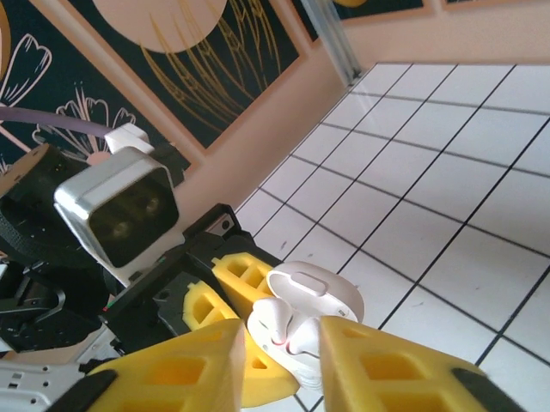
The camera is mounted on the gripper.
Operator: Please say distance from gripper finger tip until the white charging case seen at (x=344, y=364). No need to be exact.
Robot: 3 cm
